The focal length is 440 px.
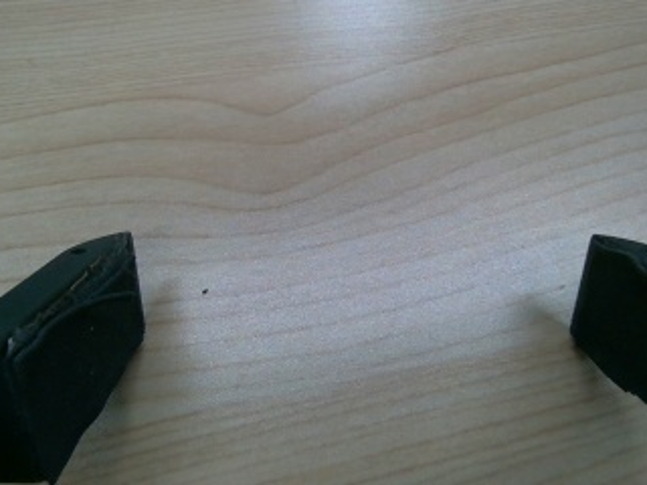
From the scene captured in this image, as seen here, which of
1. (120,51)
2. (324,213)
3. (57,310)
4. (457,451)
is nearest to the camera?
(57,310)

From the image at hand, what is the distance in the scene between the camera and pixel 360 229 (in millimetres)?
106

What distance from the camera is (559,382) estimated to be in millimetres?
93

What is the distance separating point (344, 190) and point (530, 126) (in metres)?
0.055

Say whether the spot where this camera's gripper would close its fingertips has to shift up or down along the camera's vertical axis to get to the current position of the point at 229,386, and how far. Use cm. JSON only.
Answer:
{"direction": "down", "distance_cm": 2.8}

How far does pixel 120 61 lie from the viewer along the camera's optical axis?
0.127 metres

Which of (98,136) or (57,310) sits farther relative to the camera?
(98,136)

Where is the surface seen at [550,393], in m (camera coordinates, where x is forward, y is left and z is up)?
(0.092, -0.047, -0.031)

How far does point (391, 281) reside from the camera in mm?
101

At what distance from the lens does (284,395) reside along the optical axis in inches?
3.55

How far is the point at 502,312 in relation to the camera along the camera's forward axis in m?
0.099

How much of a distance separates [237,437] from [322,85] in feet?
0.305

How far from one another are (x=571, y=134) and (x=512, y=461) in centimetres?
8.4

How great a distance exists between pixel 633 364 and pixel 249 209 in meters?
0.082

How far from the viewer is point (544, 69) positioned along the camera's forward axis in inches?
5.05

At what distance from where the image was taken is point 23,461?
5.6 cm

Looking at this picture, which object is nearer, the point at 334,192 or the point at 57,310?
the point at 57,310

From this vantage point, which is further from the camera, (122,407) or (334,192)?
(334,192)

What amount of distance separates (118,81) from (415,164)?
0.285 feet

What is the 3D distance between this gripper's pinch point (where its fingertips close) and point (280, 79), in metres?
0.054

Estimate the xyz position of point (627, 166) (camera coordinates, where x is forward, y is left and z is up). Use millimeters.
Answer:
(115, -79, 20)

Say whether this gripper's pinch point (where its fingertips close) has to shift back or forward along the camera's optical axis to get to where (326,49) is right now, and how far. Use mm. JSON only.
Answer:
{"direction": "forward", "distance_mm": 18}

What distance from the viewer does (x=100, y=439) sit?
0.282 ft

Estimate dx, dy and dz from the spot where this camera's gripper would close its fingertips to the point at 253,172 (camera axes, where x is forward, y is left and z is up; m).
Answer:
(0.000, 0.025, 0.020)

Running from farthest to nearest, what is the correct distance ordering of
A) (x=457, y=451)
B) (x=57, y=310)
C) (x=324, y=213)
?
1. (x=324, y=213)
2. (x=457, y=451)
3. (x=57, y=310)

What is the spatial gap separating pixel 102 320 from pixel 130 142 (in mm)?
61

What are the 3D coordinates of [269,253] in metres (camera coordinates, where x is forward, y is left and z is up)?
(0.103, 0.013, -0.003)
